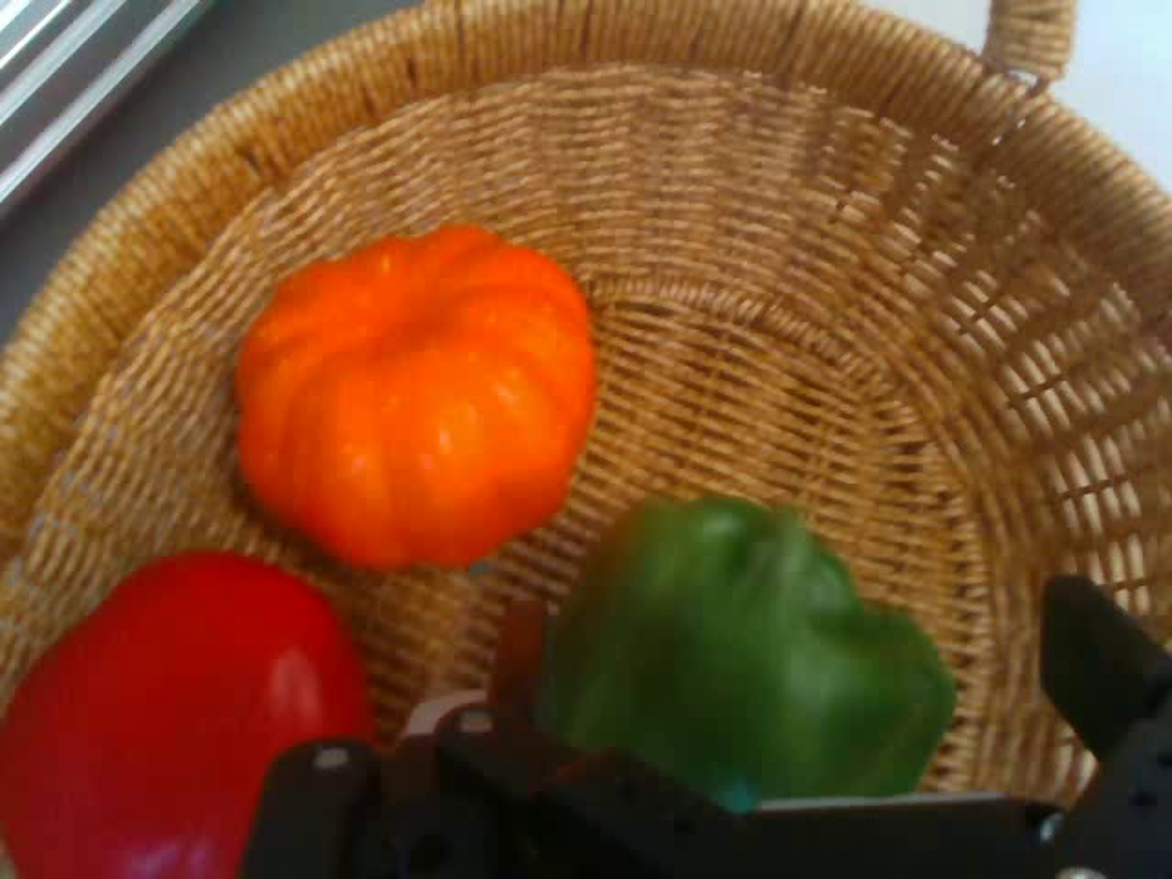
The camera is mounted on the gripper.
[request] In a copy of this image mirrored top-to-bottom, is the green pepper at pixel (740, 649) to the right or left of the orange pumpkin-shaped fruit at pixel (418, 396)?
[reply] right
[request] For an observer opposite the camera and looking at it, does the orange pumpkin-shaped fruit at pixel (418, 396) appear to the right of the red pepper at pixel (176, 726)?
[reply] no
[request] Someone behind the camera is looking at the green pepper at pixel (740, 649). Which way should they turn their head to see the red pepper at pixel (176, 726), left or right?
[reply] left
